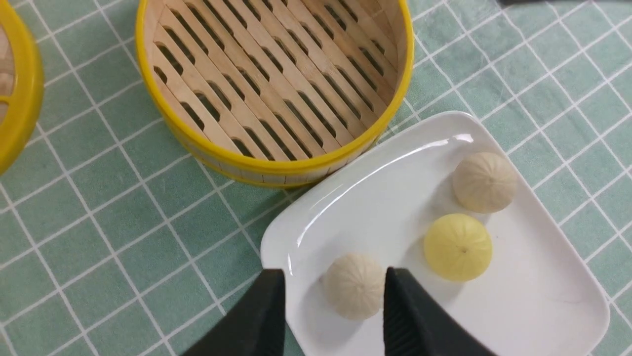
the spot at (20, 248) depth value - 0.37 m.
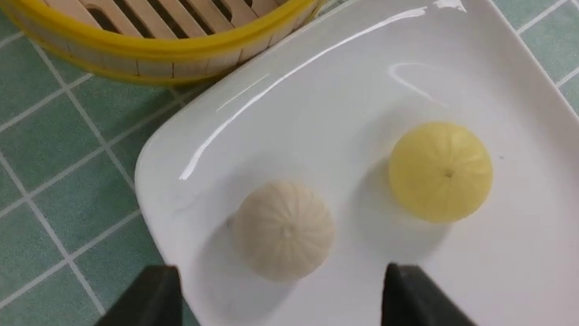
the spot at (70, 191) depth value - 0.38 m.
